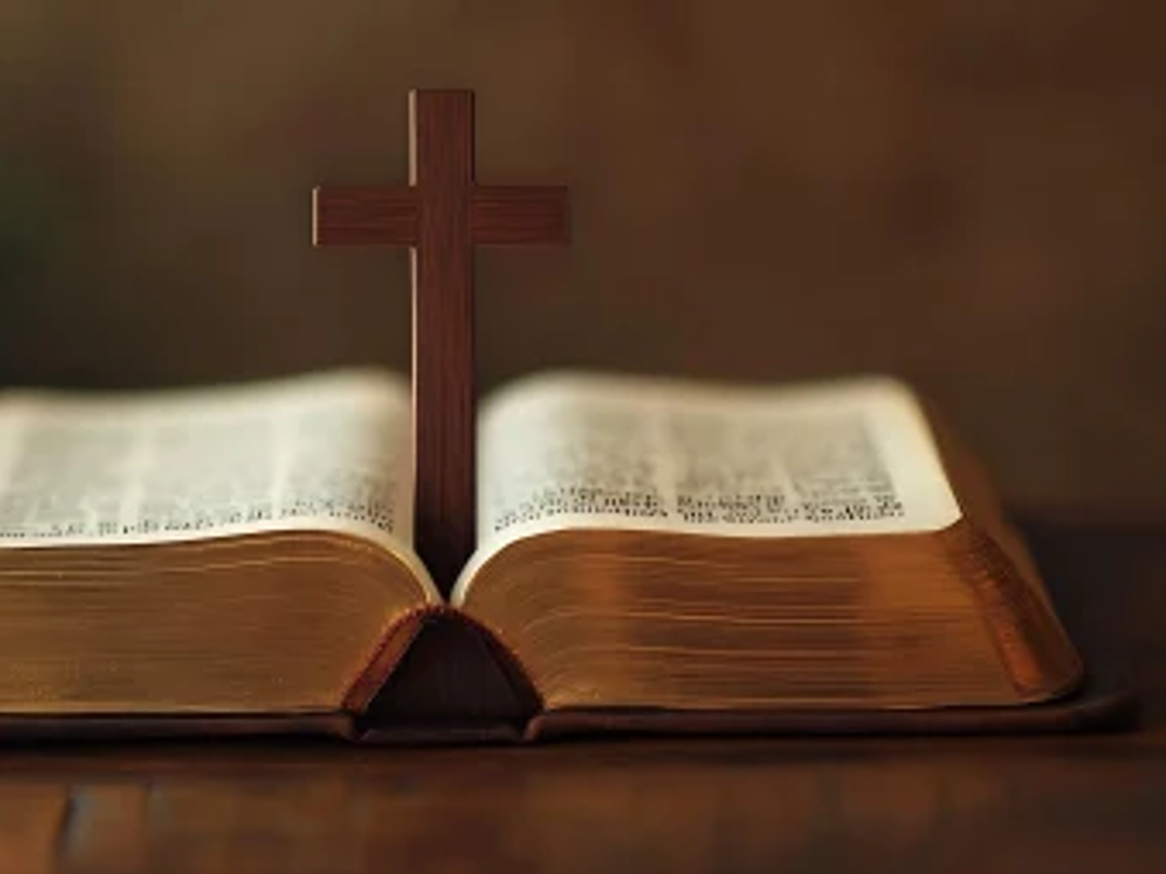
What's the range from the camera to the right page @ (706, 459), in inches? 36.6 in.
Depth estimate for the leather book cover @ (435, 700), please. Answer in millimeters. 863 mm.
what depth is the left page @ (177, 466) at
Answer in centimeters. 93.5 cm.
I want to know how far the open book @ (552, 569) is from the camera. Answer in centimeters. 85.3 cm.
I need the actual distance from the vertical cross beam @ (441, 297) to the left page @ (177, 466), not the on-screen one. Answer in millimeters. 100 mm.
